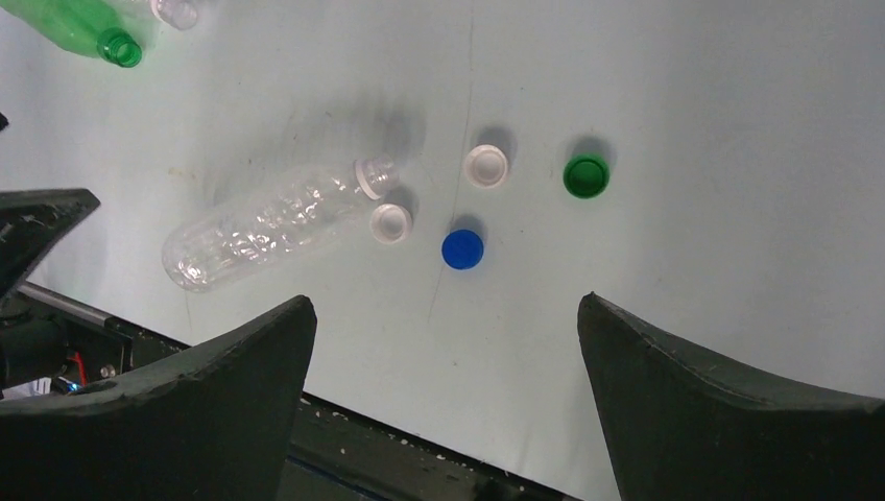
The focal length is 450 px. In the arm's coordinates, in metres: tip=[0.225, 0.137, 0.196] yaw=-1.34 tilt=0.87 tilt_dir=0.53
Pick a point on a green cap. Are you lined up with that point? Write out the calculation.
Green cap: at (584, 176)
Where the gripper would land if it went straight down: (533, 258)
Gap right in the image ≈ 0.036 m
Gap up in the image ≈ 0.057 m
Image right, in the arm's axes = (cos(yaw), sin(yaw)) = (cos(-1.34), sin(-1.34)) = (0.229, -0.973)
Image up, in the arm's axes = (-sin(yaw), cos(yaw)) = (0.973, 0.229)
Move = gap right × image right + gap up × image up = 0.036 × (0.229, -0.973) + 0.057 × (0.973, 0.229) = (0.064, -0.022) m
Target = tip + move = (0.225, 0.137) + (0.064, -0.022) = (0.289, 0.115) m
Distance to move = √(0.064² + (-0.022)²) = 0.068 m
Lined up (within 0.02 m)? 0.068 ≥ 0.02, so no
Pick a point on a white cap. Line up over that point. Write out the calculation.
White cap: at (486, 166)
Where the gripper would land if it went straight down: (533, 258)
Gap right in the image ≈ -0.032 m
Gap up in the image ≈ 0.068 m
Image right, in the arm's axes = (cos(yaw), sin(yaw)) = (cos(-1.34), sin(-1.34)) = (0.229, -0.973)
Image up, in the arm's axes = (-sin(yaw), cos(yaw)) = (0.973, 0.229)
Move = gap right × image right + gap up × image up = -0.032 × (0.229, -0.973) + 0.068 × (0.973, 0.229) = (0.059, 0.047) m
Target = tip + move = (0.225, 0.137) + (0.059, 0.047) = (0.284, 0.184) m
Distance to move = √(0.059² + 0.047²) = 0.075 m
Lined up before the move (within 0.02 m)? 0.075 ≥ 0.02, so no
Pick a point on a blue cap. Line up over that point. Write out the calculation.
Blue cap: at (462, 244)
Where the gripper would land if it went straight down: (533, 258)
Gap right in the image ≈ -0.050 m
Gap up in the image ≈ 0.011 m
Image right, in the arm's axes = (cos(yaw), sin(yaw)) = (cos(-1.34), sin(-1.34)) = (0.229, -0.973)
Image up, in the arm's axes = (-sin(yaw), cos(yaw)) = (0.973, 0.229)
Move = gap right × image right + gap up × image up = -0.050 × (0.229, -0.973) + 0.011 × (0.973, 0.229) = (-0.001, 0.051) m
Target = tip + move = (0.225, 0.137) + (-0.001, 0.051) = (0.224, 0.188) m
Distance to move = √((-0.001)² + 0.051²) = 0.051 m
Lined up before the move (within 0.02 m)? 0.051 ≥ 0.02, so no
